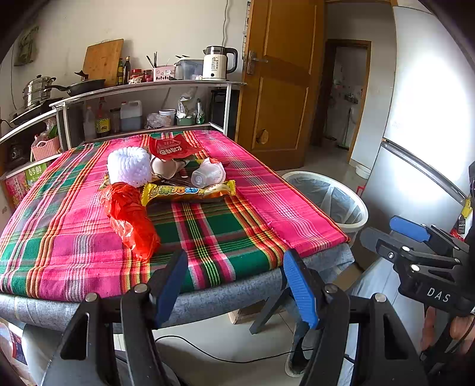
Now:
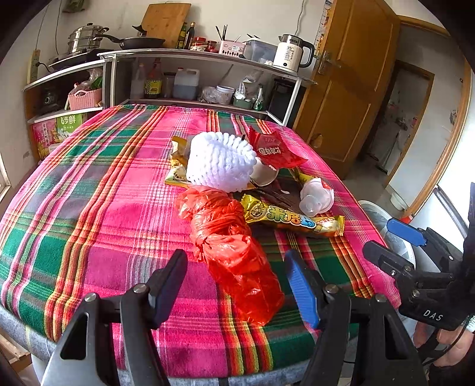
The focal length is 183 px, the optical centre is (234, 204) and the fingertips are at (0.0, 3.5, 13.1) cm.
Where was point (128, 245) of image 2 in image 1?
[77, 231]
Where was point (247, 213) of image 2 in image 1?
[148, 195]
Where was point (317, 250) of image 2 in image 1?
[211, 211]
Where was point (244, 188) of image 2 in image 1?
[149, 181]
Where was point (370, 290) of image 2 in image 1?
[271, 234]
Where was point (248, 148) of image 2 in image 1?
[141, 151]
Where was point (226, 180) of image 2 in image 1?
[131, 176]
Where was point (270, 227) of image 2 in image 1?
[168, 201]
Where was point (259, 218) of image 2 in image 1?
[153, 196]
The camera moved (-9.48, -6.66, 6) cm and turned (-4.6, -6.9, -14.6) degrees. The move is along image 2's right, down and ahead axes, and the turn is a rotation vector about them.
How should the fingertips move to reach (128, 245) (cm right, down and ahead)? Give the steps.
Match in image 1: (77, 231)
Lens distortion: too large to triangulate
Depth ≈ 13.9 cm
Right of the camera ≈ -9.4 cm
Down from the camera ≈ 3.6 cm
From the fingertips = (right, down, depth) - fingertips = (-9.4, 3.6, 13.9) - (0.0, 3.5, 13.1) = (-9.4, 0.1, 0.8) cm
Is that point where the fingertips would close? no
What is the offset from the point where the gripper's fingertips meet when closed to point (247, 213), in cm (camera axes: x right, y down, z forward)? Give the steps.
Match in image 1: (148, 195)
Lens distortion: too large to triangulate
Depth ≈ 18.1 cm
Right of the camera = (x - centre x) * depth / focal length = (247 - 234) * 18.1 / 183 = 1.3 cm
Down from the camera = (y - centre y) * depth / focal length = (213 - 204) * 18.1 / 183 = 0.9 cm
From the fingertips = (right, down, depth) - fingertips = (1.3, 0.9, 18.1) - (0.0, 3.5, 13.1) = (1.3, -2.6, 5.0) cm
Is that point where the fingertips would close? no
